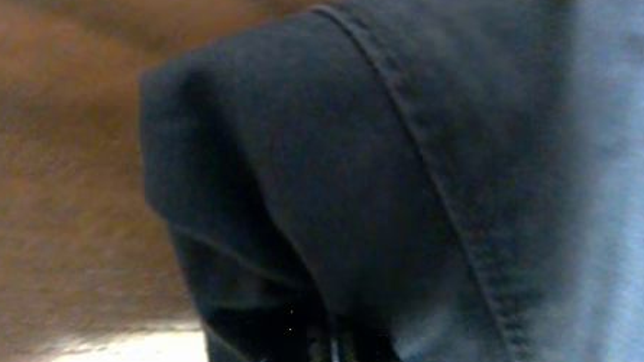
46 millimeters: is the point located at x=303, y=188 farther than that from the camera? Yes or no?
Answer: Yes
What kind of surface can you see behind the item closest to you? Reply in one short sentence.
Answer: It is a brown surface that looks like wood.
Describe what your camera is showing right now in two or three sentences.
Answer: A piece of dark, bluish-grey fabric fills most of the view, with folds and a stitched seam running down it. To the left is a brown surface with a bright patch near the bottom. The picture is blurry and very close up.
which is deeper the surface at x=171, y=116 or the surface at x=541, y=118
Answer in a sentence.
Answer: In terms of distance to the camera, between the surface at x=171, y=116 and the surface at x=541, y=118 the larger belongs to the surface at x=541, y=118.
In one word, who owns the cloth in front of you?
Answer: Unknown
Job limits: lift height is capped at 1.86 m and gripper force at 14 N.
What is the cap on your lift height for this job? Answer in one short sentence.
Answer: The lift height is capped at 1.86 m.
